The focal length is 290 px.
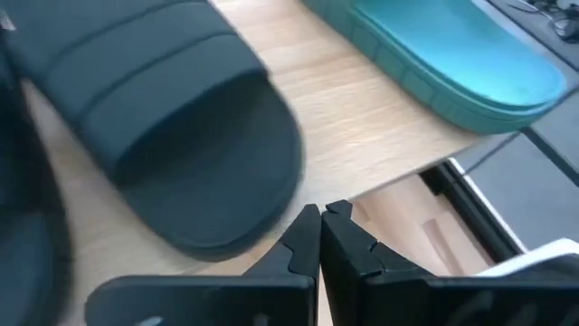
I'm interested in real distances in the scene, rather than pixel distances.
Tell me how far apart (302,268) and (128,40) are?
0.12 meters

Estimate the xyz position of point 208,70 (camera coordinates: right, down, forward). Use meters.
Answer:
(-0.034, -0.040, 0.123)

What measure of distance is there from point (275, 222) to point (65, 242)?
0.297 feet

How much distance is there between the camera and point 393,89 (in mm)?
194

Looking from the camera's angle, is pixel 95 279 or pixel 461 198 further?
pixel 461 198

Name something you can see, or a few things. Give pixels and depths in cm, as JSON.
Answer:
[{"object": "teal slide", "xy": [452, 62], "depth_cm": 17.6}]

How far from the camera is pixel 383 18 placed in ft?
0.63

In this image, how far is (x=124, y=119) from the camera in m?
0.11

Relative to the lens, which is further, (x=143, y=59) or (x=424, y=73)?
(x=424, y=73)

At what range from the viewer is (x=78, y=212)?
135mm

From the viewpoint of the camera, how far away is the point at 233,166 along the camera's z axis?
0.13 m

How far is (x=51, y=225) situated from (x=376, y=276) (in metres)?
0.13

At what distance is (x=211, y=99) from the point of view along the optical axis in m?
0.13

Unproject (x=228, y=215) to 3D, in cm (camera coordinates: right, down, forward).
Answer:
(-2.6, 2.1, 12.4)

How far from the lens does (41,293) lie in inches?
4.09

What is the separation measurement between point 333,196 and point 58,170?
137 millimetres

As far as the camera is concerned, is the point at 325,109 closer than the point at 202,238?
No

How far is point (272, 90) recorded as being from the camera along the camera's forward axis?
0.504 ft
